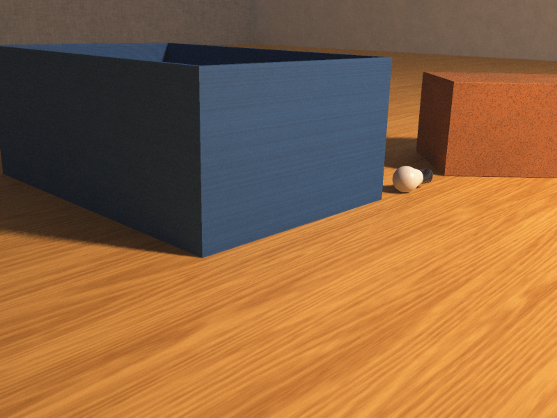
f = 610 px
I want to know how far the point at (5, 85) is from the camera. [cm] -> approx. 54.6 centimetres
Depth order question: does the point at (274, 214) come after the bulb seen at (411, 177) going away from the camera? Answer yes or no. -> no
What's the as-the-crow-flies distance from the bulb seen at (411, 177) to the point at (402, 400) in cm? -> approx. 31.7 centimetres
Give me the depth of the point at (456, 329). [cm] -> approx. 30.7 centimetres
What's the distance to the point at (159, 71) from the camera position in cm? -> approx. 38.4 centimetres
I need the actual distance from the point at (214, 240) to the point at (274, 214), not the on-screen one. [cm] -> approx. 5.6 centimetres
